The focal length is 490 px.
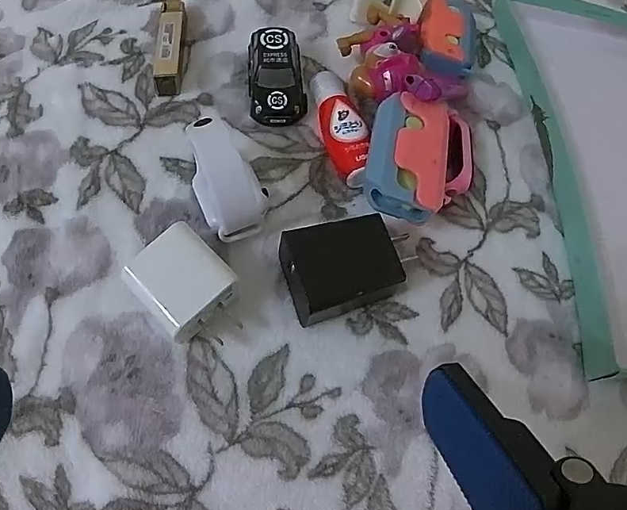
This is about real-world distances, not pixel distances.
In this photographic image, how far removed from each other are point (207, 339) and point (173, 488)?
77 mm

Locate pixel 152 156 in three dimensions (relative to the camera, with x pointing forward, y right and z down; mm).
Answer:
(274, -95, -58)

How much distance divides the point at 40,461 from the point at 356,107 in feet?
0.90

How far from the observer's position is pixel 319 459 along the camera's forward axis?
0.22m

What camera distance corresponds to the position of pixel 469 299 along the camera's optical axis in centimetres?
25.7

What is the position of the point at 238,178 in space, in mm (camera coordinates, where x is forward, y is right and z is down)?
(225, -35, -36)

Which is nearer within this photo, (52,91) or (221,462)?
(221,462)

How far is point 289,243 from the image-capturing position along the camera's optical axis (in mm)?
228

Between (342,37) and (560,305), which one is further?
(342,37)

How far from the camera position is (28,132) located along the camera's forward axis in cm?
27.3

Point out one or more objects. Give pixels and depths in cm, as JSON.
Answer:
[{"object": "black toy car", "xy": [277, 76], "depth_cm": 27.9}, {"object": "red-and-white small bottle", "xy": [345, 138], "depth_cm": 26.8}, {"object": "white square charger plug", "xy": [183, 286], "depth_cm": 21.8}, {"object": "white curved gadget", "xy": [227, 182], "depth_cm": 22.4}, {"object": "black charger block", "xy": [342, 266], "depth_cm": 22.7}, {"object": "slim gold harmonica", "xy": [170, 47], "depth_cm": 28.6}]

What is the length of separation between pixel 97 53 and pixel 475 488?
1.134 feet

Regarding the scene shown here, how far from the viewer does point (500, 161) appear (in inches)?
11.61

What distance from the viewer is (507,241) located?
0.896 ft

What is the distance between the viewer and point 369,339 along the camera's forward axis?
0.800ft

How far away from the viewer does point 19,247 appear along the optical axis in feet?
0.79

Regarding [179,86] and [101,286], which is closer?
[101,286]

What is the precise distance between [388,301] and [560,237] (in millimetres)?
123
